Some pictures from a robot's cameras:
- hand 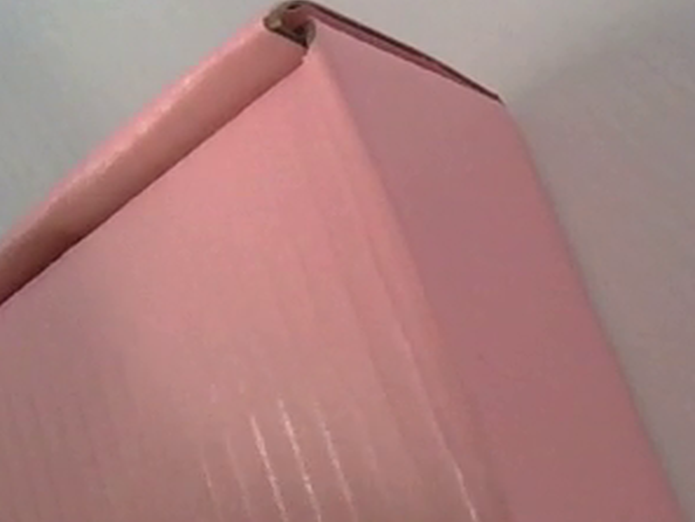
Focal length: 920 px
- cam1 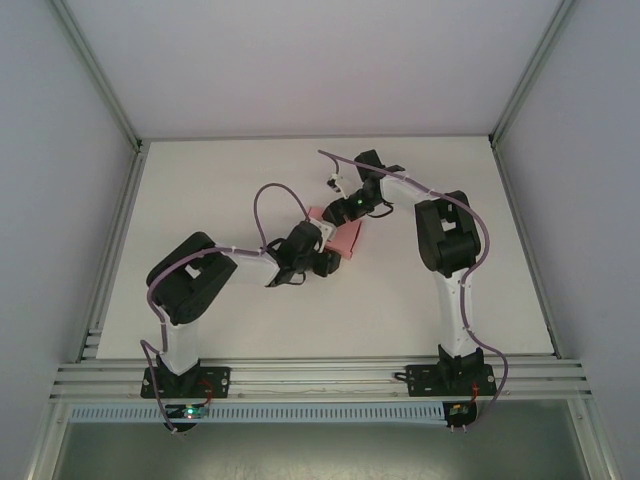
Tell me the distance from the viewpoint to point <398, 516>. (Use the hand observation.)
It's about 0.080 m away.

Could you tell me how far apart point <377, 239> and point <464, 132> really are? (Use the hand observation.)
About 0.027 m apart.

